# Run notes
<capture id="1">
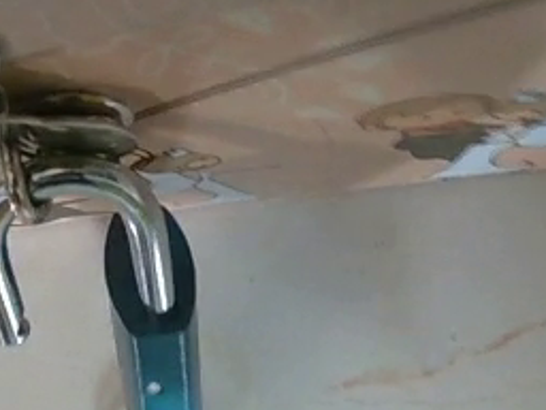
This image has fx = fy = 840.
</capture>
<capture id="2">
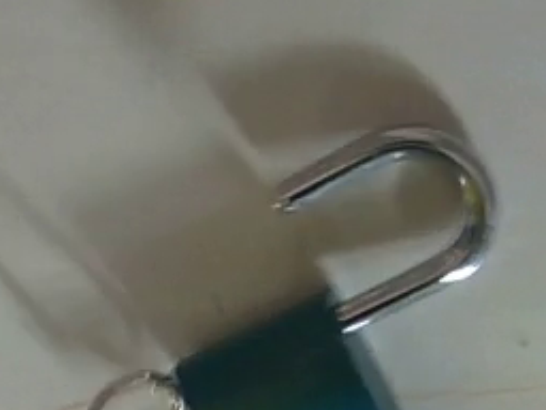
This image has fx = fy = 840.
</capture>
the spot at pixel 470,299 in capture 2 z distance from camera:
109 millimetres.
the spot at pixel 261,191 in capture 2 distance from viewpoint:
109 millimetres.
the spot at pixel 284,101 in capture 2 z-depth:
105 millimetres.
